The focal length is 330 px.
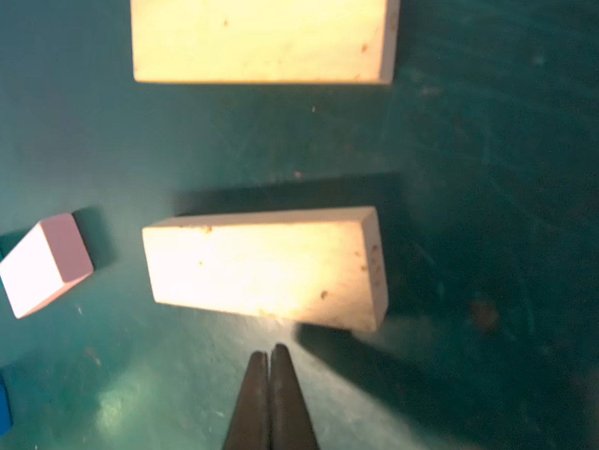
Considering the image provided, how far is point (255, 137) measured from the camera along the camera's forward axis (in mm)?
96

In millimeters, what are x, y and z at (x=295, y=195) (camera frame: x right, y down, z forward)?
(-1, -8, 96)

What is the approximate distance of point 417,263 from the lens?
0.088 meters

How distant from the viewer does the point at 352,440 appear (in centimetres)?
11.0

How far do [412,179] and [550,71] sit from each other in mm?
32

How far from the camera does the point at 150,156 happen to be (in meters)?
0.117

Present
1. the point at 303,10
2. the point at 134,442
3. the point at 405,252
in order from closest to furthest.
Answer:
the point at 303,10
the point at 405,252
the point at 134,442

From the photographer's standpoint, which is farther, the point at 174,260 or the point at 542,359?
the point at 174,260

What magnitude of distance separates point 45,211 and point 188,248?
0.375 feet

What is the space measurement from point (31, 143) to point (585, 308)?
0.213 metres

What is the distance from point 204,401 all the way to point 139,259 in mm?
58

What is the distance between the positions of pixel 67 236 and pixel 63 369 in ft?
0.286

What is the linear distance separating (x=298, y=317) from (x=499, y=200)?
0.053 metres

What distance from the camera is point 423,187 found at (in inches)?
3.23

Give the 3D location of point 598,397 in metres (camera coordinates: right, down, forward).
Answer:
(0.059, 0.032, 0.080)

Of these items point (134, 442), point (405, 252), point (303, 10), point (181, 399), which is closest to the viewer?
point (303, 10)

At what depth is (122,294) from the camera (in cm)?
14.5

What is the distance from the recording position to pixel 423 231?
85 millimetres

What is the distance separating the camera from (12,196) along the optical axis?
17.1 centimetres

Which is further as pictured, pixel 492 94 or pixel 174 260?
pixel 174 260

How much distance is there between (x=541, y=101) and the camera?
6.9 centimetres

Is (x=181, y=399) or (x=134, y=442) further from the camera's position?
(x=134, y=442)

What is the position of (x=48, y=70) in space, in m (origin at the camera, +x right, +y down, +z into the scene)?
(-0.114, -0.065, 0.132)
